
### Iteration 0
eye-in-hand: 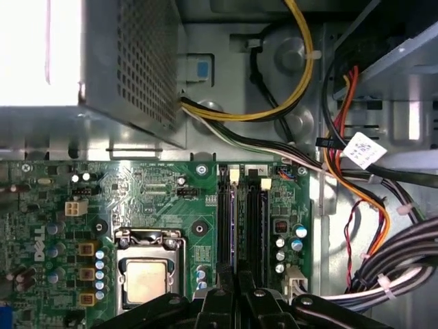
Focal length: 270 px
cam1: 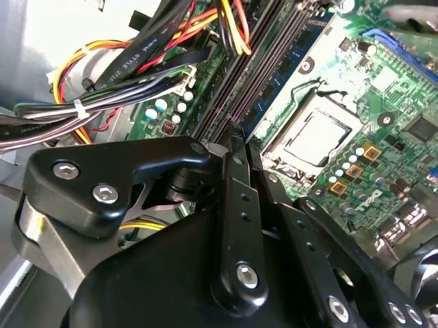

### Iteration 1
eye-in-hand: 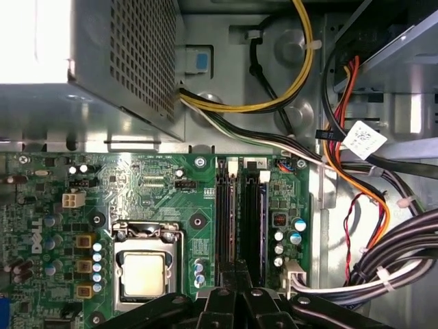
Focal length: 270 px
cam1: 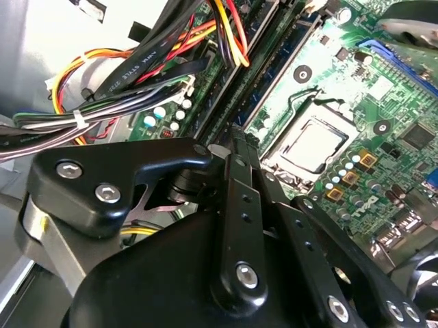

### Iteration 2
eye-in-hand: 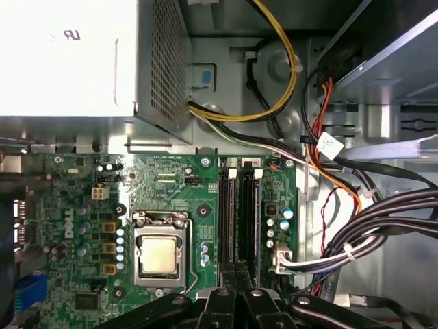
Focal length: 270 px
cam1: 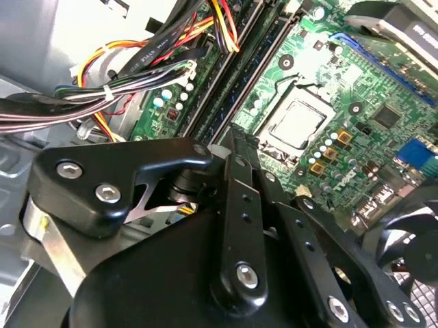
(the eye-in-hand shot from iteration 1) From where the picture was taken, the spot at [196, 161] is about 0.198 m away.
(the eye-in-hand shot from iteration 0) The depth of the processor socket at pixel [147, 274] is 0.194 m.
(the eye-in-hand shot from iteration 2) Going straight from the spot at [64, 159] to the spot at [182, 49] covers 0.144 m.
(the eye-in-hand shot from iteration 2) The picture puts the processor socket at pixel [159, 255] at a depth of 0.233 m.
